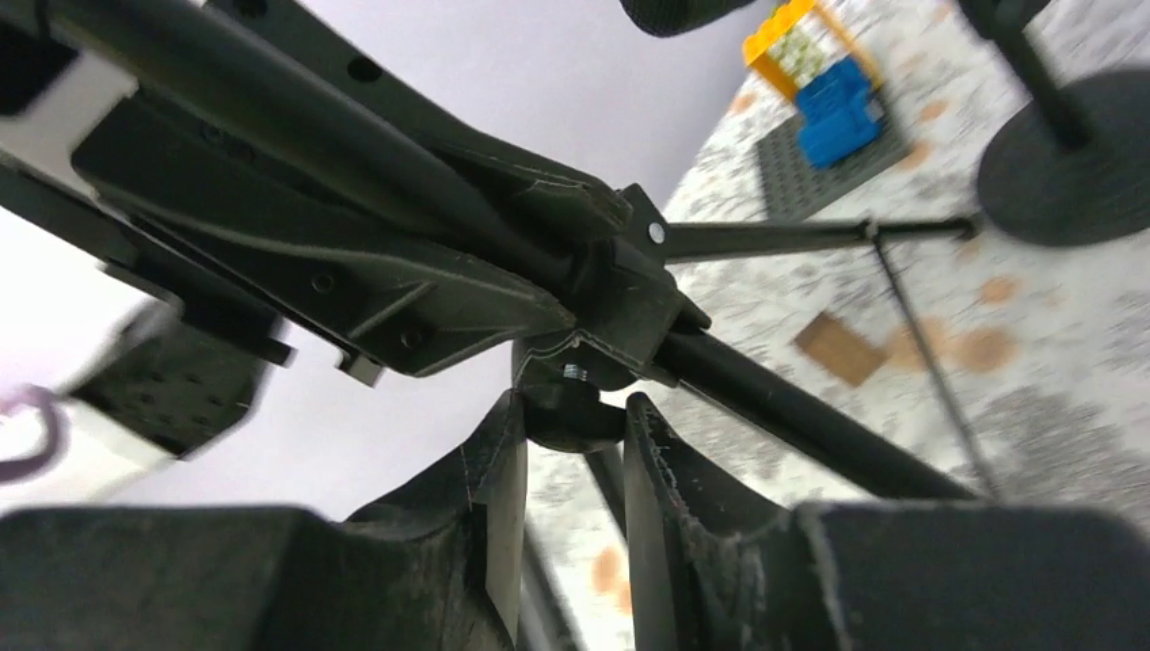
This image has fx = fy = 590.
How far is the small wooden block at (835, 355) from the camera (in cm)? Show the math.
Physical span ≈ 2.9 cm
Edge pixels: (826, 369), (852, 331)
Span in the image = √((852 − 826)² + (369 − 331)²) = 46 px
Distance = focal length × physical span ÷ span in the image = 590 × 2.9 ÷ 46 = 37.2 cm
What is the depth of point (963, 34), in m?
0.446
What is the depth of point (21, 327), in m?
0.545
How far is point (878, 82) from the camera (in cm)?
48.9
